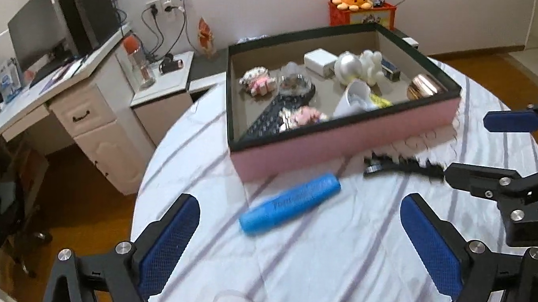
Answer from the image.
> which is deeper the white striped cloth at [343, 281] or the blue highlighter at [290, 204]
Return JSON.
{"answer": "blue highlighter"}
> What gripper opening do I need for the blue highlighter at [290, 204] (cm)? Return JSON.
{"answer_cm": 2.7}
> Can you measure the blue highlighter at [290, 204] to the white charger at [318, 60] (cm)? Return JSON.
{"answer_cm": 24.4}
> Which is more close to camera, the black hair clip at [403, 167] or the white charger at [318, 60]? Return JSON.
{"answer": "black hair clip"}
